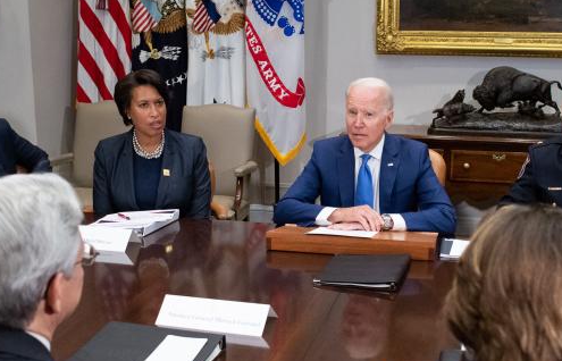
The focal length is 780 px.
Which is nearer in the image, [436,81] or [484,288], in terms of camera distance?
[484,288]

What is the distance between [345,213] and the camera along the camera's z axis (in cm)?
262

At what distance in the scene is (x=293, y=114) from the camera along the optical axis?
16.5ft

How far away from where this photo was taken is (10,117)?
4.97 metres

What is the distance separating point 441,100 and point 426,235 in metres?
2.72

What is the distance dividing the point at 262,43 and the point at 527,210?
13.5ft

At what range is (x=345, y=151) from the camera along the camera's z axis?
3.10 meters

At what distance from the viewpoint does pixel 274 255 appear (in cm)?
246

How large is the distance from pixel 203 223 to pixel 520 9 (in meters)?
2.83

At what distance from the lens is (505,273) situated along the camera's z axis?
92 cm

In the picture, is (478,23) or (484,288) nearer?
(484,288)

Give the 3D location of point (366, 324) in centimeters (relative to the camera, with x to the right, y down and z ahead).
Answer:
(21, 35, 188)

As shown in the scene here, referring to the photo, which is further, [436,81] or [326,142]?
[436,81]

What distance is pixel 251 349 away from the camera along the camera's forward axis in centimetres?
175

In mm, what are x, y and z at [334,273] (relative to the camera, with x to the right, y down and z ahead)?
(152, 263, 2215)

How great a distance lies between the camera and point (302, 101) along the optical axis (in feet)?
16.5

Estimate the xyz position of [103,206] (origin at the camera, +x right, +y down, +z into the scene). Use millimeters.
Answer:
(-719, 105, 3243)

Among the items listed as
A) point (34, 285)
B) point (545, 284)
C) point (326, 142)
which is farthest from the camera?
point (326, 142)

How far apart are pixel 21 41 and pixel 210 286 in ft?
10.7

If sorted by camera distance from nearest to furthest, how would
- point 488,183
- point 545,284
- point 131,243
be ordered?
1. point 545,284
2. point 131,243
3. point 488,183

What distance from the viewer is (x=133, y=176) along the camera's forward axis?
3.26 m

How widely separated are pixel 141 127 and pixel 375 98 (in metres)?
0.99

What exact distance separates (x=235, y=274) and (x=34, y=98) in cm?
308
